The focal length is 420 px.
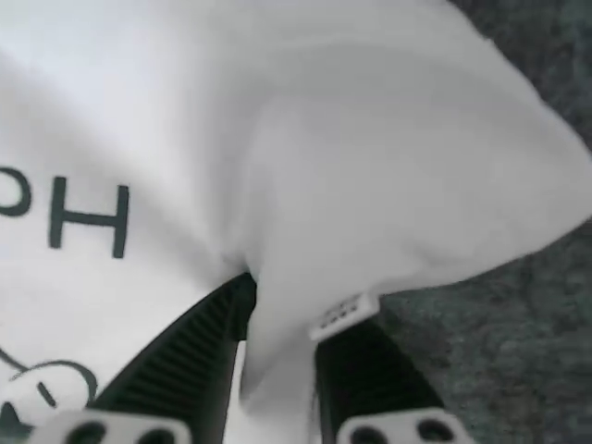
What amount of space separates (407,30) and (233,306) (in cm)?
9.9

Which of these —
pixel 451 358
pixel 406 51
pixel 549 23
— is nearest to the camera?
pixel 549 23

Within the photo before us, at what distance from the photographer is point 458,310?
125 millimetres

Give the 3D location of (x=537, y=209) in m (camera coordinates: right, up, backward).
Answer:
(0.073, 0.004, -0.131)

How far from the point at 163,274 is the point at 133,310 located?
0.064ft

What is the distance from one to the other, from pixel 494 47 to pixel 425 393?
0.086 metres

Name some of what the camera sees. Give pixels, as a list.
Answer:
- white shirt (370, 139)

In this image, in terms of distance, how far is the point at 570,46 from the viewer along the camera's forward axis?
0.304 ft

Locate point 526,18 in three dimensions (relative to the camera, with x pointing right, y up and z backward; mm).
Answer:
(48, 44, -90)

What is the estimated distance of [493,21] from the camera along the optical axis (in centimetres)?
9.1

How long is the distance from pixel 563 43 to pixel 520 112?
0.087 feet

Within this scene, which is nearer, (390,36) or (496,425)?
(390,36)

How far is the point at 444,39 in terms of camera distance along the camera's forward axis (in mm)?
108

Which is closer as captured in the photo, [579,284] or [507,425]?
[579,284]

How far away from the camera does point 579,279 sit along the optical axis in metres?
0.119

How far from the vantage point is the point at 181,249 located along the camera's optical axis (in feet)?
0.498

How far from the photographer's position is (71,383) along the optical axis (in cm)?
16.7

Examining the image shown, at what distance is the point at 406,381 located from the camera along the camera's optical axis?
0.367ft
